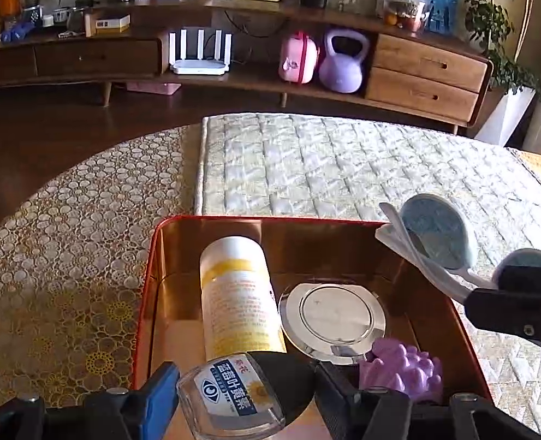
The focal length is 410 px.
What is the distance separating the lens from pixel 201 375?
0.139 m

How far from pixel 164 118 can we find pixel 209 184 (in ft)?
4.386

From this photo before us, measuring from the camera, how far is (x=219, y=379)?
13.7 cm

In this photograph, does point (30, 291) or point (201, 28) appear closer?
point (30, 291)

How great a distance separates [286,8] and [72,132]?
0.999 meters

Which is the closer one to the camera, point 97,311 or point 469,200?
point 97,311

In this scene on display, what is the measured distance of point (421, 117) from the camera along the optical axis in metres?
1.705

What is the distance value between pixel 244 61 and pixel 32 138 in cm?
97.7

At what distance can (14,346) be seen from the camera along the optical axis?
0.236 metres

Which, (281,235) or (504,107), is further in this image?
(504,107)

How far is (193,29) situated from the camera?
63.03 inches

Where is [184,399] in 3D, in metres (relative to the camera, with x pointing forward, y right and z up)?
(0.132, -0.030, -0.062)

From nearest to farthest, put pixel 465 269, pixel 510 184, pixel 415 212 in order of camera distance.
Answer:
1. pixel 465 269
2. pixel 415 212
3. pixel 510 184

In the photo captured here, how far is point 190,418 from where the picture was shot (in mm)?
128

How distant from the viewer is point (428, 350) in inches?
9.81

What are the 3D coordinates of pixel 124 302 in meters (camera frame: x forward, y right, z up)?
(0.284, -0.107, -0.059)

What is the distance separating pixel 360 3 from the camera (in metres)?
1.670

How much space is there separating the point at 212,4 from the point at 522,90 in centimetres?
137.0

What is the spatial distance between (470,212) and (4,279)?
0.478 m

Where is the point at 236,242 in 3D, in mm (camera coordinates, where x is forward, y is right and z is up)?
(263, -22, -14)

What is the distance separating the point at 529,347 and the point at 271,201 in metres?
0.274

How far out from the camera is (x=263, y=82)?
5.343 ft

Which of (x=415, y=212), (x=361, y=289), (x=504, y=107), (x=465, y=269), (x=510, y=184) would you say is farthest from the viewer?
(x=504, y=107)
